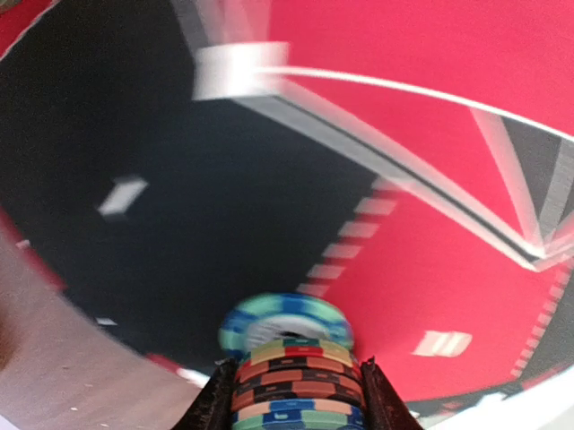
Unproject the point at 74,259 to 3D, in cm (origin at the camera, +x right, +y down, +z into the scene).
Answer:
(-7.2, 1.2, 8.0)

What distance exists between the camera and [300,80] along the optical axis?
0.203 ft

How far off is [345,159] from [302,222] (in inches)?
0.76

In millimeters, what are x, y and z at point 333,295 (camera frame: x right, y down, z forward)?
(11, 21, 87)

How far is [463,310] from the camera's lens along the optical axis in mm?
93

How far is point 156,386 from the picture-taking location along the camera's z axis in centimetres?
11.1

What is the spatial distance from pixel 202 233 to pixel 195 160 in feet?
0.064

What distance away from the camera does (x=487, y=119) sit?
0.065m

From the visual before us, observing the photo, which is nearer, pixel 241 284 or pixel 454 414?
pixel 241 284

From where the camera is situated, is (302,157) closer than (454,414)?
Yes

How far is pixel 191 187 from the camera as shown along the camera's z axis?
7.2 cm

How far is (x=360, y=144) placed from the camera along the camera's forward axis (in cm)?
6.9

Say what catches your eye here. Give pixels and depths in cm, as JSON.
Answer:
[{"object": "mat", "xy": [430, 134], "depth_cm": 6.8}, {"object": "top chip", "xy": [285, 321], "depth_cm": 8.6}]

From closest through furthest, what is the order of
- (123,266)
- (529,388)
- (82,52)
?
(82,52)
(123,266)
(529,388)

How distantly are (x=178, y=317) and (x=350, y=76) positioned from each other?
86mm

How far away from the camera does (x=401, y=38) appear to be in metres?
0.058

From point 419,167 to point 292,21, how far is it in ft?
0.153

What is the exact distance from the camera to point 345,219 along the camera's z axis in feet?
0.252
